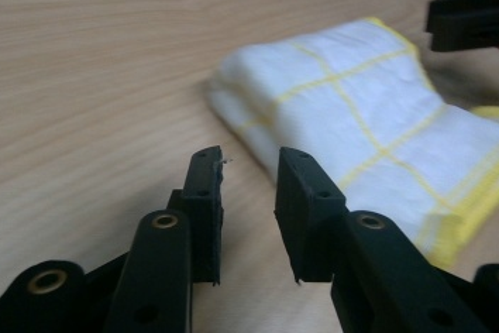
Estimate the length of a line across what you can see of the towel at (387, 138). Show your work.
Actual span ~ 14.4 cm
Edges: (245, 47), (495, 208)
Span in the image = sqrt((495 - 245)**2 + (208 - 47)**2) = 297 px
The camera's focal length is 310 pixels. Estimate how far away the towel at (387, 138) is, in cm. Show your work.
Depth = focal length * actual span / span in the image = 310 * 14.4 / 297 = 15.0 cm
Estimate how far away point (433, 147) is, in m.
0.156
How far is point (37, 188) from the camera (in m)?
0.113
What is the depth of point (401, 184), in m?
0.139
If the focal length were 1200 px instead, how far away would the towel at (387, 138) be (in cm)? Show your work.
Depth = focal length * actual span / span in the image = 1200 * 14.4 / 297 = 58.2 cm
